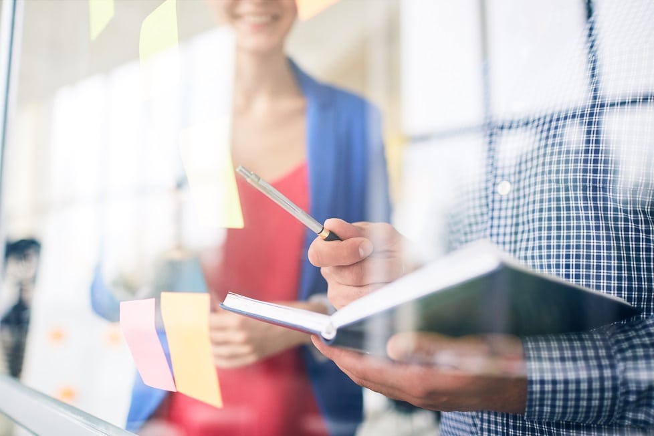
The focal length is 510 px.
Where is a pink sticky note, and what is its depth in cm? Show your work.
Location: (145, 343)
Endpoints: (130, 301), (161, 388)
Apparent span = √((161 − 130)² + (388 − 301)²) = 92 px
Actual span ≈ 6.4 cm
Depth = focal length × actual span ÷ apparent span = 510 × 6.4 ÷ 92 = 35.5 cm
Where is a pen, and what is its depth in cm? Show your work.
Location: (287, 204)
Endpoints: (237, 168), (339, 240)
Apparent span = √((339 − 237)² + (240 − 168)²) = 125 px
Actual span ≈ 7.6 cm
Depth = focal length × actual span ÷ apparent span = 510 × 7.6 ÷ 125 = 31.0 cm
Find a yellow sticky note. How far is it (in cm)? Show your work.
Location: (191, 346)
Endpoints: (179, 292), (204, 402)
Apparent span = √((204 − 179)² + (402 − 292)²) = 113 px
Actual span ≈ 7.6 cm
Depth = focal length × actual span ÷ apparent span = 510 × 7.6 ÷ 113 = 34.3 cm
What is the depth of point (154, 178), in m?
0.393
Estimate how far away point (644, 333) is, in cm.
23.2
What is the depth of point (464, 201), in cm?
35.2
